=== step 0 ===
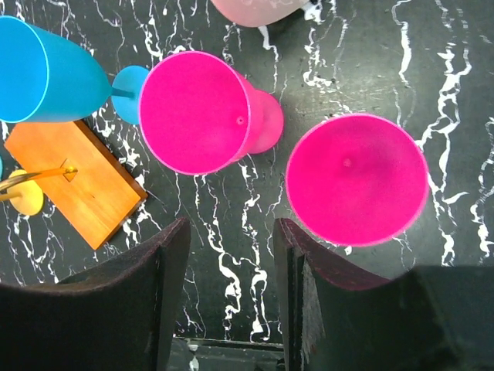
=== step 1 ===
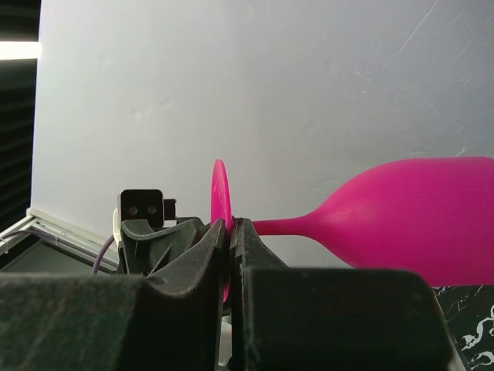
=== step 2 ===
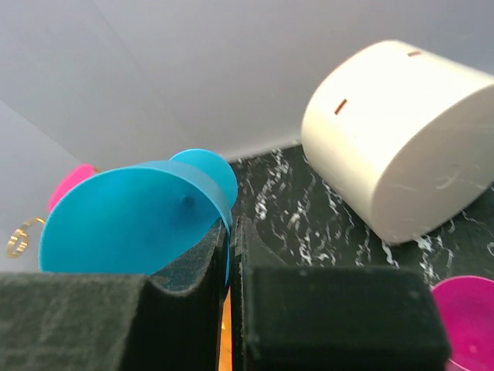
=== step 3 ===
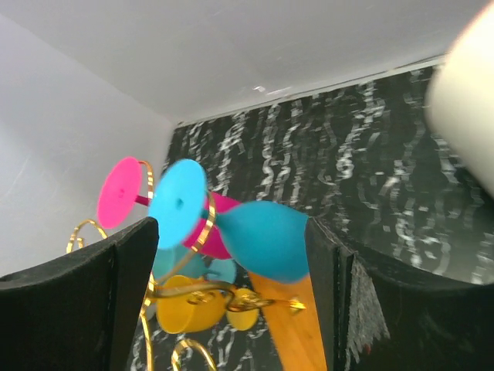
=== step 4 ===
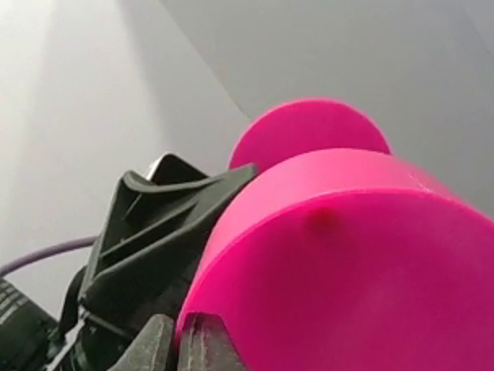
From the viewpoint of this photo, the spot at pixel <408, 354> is 16 centimetres away.
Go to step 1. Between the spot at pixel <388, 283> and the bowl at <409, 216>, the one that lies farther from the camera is the bowl at <409, 216>.
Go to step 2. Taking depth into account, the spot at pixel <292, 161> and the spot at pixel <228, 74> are 25 centimetres apart.
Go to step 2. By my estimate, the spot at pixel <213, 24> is 59 centimetres from the camera.
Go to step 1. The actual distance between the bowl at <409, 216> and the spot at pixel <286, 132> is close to 43 centimetres.
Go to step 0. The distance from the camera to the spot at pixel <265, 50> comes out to 34 centimetres.
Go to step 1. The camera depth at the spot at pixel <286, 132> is 57 centimetres.
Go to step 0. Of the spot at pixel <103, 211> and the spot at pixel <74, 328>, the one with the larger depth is the spot at pixel <103, 211>.
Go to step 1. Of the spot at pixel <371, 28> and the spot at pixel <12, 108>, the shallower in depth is the spot at pixel <371, 28>.
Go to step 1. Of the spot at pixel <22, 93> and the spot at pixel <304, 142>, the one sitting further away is the spot at pixel <22, 93>.
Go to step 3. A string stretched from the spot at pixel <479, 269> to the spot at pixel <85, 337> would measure 46 centimetres.
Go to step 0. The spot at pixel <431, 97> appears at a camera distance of 31 centimetres.
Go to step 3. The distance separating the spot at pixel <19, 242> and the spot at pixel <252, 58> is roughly 64 centimetres.
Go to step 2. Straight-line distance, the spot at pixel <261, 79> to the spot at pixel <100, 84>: 39 centimetres.
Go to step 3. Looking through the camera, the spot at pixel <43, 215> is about 69 centimetres away.
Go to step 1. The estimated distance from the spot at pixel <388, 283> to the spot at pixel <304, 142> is 56 centimetres.
